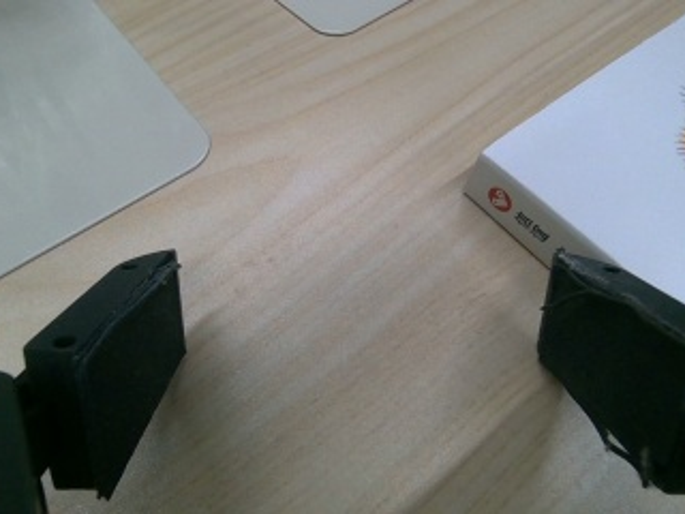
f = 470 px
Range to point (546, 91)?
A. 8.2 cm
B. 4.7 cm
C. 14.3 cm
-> C
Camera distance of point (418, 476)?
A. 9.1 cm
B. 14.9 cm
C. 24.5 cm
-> A
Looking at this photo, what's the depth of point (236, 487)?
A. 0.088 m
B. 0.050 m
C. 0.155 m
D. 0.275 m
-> A
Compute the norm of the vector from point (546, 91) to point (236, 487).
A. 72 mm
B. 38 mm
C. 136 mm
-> C
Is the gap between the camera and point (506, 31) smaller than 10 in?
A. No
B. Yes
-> B
